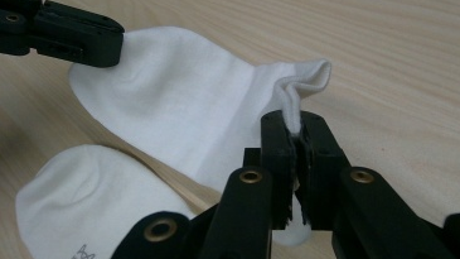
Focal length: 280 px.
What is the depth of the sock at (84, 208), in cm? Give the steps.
Physical size ≈ 9.0 cm
Edge pixels: (24, 242), (149, 172)
Size in pixels = √((149 − 24)² + (242 − 172)²) = 143 px
Distance = focal length × physical size ÷ size in pixels = 280 × 9.0 ÷ 143 = 17.6 cm
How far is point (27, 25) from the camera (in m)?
0.138
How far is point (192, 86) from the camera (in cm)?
17.4
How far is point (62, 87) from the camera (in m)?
0.237
